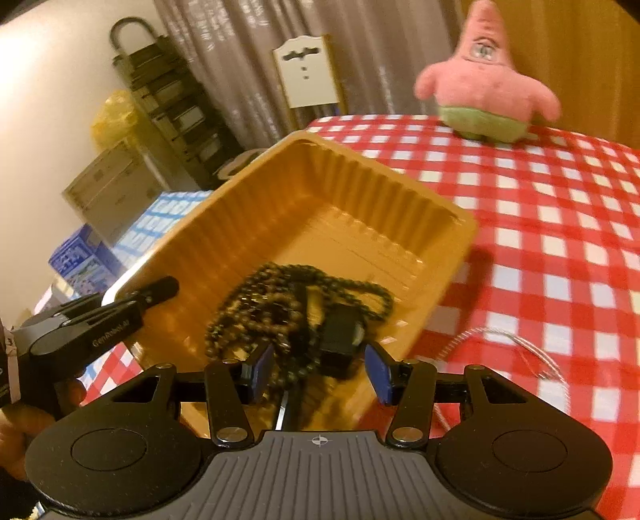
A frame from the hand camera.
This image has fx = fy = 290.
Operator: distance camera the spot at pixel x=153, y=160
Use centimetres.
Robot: roughly 158.7 cm
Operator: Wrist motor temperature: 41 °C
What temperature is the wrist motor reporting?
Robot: 41 °C
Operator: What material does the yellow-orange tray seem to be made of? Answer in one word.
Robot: Plastic
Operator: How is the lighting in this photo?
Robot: The scene is brightly lit, with the wall at the upper left looking especially bright.
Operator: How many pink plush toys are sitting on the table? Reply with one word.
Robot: One
